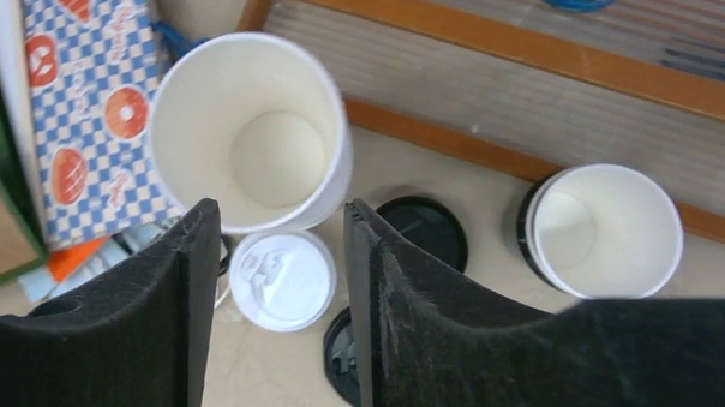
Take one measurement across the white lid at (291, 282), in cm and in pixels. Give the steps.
Physical size ≈ 8.5 cm
Edges: (231, 282), (335, 282)
Size in pixels = 335 - 231 = 104 px
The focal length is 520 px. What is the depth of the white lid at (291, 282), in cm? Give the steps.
Distance = focal length * physical size / size in pixels = 520 * 8.5 / 104 = 42.5 cm
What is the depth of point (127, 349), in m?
0.06
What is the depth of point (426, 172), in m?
0.47
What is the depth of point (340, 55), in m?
0.49
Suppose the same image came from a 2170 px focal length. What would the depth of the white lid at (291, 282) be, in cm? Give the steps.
Distance = focal length * physical size / size in pixels = 2170 * 8.5 / 104 = 177.4 cm
